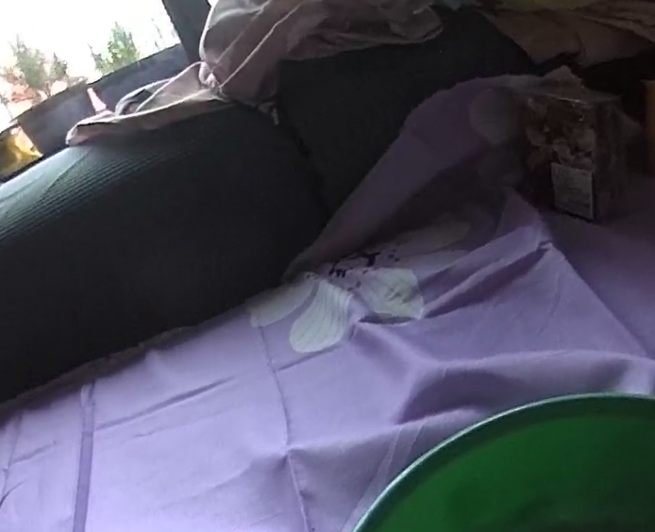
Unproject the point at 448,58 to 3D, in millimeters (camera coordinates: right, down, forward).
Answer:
(133, -229, 594)

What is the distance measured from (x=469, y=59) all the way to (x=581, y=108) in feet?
0.508

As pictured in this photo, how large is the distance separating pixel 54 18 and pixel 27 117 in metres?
0.244

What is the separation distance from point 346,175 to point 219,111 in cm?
15.1

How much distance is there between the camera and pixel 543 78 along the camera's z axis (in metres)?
0.533

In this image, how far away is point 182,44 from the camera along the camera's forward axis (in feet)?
3.827

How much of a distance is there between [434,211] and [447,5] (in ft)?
0.781

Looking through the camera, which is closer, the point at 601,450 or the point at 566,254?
the point at 601,450

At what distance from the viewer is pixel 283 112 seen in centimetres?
60.9

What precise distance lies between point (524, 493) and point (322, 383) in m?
0.200

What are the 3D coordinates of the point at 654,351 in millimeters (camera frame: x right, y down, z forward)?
(222, 41, 348)

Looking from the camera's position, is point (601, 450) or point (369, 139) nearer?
point (601, 450)

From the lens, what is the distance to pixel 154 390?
18.83 inches

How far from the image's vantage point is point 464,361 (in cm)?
35.1

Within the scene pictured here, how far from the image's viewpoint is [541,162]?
1.789 ft

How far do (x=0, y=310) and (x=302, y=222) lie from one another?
1.108 ft

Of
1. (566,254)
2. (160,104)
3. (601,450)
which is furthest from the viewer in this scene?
(160,104)

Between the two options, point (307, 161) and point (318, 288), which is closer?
point (318, 288)

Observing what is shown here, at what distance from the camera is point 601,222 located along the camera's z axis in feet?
1.691

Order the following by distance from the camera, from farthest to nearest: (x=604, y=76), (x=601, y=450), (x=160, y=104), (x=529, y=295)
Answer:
(x=160, y=104) > (x=604, y=76) > (x=529, y=295) > (x=601, y=450)

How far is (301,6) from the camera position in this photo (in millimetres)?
544

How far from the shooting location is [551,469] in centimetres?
23.6

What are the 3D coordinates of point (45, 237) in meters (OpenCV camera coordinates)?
(-0.291, -0.043, 0.565)
